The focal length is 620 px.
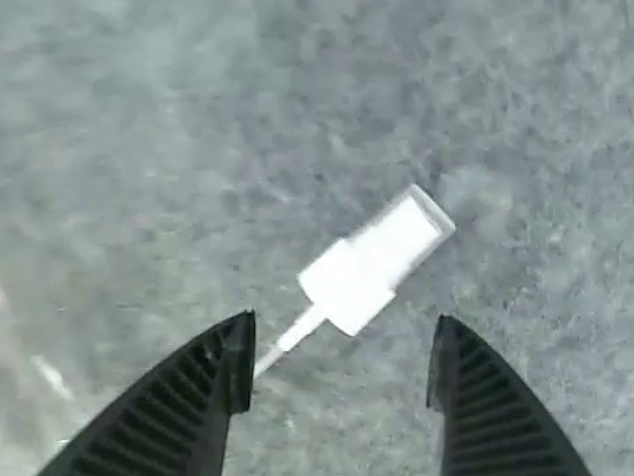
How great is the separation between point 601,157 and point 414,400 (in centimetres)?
8.9

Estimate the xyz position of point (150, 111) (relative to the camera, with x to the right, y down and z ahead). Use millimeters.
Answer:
(-50, -38, 188)

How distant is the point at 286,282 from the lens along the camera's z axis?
7.47 inches

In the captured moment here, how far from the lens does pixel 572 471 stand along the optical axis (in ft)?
0.307

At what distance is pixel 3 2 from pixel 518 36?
0.501ft

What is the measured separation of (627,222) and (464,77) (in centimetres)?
6.2

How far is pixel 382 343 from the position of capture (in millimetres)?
189

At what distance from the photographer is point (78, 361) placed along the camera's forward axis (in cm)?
20.1

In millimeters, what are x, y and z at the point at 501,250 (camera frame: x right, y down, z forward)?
(54, 4, 182)

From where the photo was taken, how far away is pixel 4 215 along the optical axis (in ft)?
0.648

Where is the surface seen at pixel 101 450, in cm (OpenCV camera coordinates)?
(-3.2, 3.1, 9.3)

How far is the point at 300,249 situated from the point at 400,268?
0.030 metres

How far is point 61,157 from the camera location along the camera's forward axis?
0.633 ft

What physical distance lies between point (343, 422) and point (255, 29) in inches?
4.76

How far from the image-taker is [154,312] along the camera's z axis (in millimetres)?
196

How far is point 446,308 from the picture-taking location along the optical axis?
0.186m

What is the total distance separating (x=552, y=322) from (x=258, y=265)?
0.291 feet

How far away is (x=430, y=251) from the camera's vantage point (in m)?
0.184
